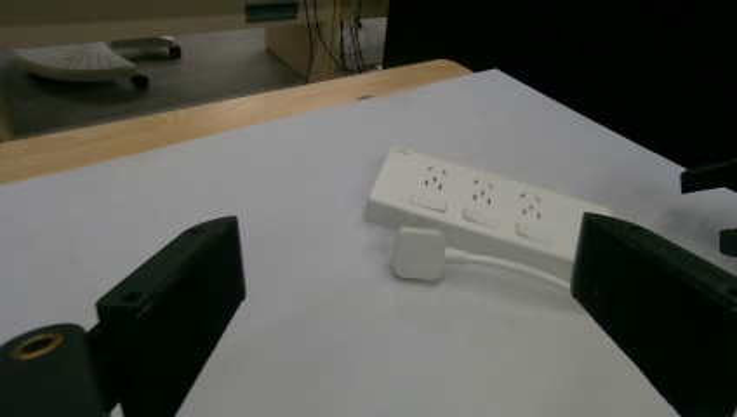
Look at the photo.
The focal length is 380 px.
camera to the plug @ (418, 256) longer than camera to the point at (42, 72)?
No

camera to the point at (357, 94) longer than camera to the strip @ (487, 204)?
Yes

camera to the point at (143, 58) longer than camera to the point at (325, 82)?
Yes

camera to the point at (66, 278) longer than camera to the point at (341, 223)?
No

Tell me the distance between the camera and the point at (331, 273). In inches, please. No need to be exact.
11 inches

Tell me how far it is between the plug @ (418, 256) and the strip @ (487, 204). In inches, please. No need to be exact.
4 inches

